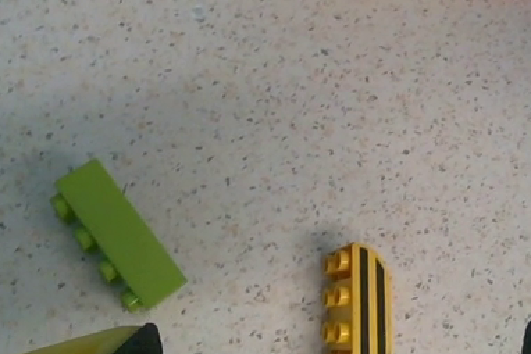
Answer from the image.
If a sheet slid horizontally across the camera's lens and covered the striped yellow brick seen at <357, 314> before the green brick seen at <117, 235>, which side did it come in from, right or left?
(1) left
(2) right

(2) right

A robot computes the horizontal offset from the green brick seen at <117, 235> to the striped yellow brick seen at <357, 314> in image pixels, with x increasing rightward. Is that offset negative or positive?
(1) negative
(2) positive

(2) positive

